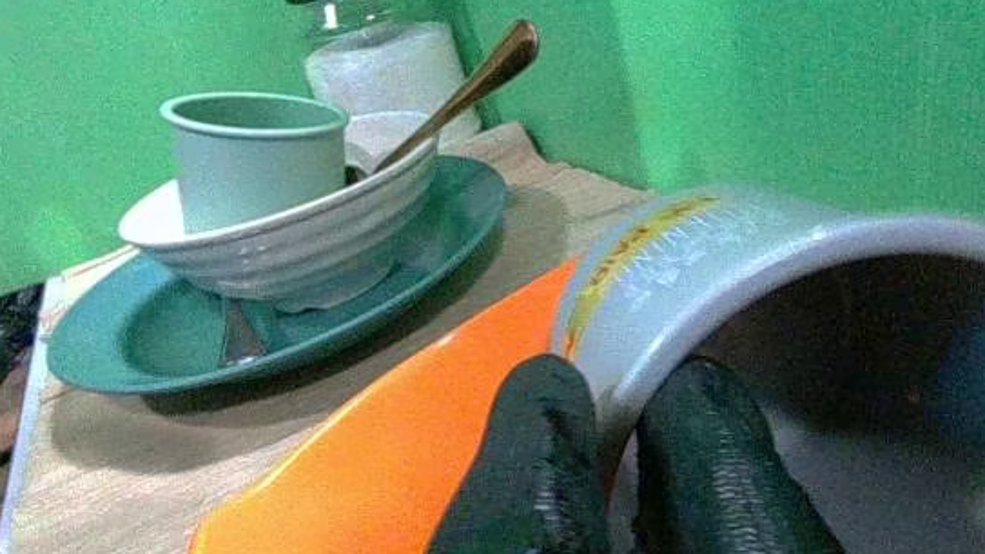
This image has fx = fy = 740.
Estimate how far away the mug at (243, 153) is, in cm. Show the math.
True span ≈ 7.1 cm
Opposite edges: (178, 166), (342, 134)
Span in the image = sqrt((342 - 178)^2 + (166 - 134)^2) = 167 px
Distance from the camera = focal length * true span / span in the image = 740 * 7.1 / 167 = 31.5 cm
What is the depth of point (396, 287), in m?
0.369
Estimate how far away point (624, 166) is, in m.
0.397
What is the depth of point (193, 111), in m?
0.349
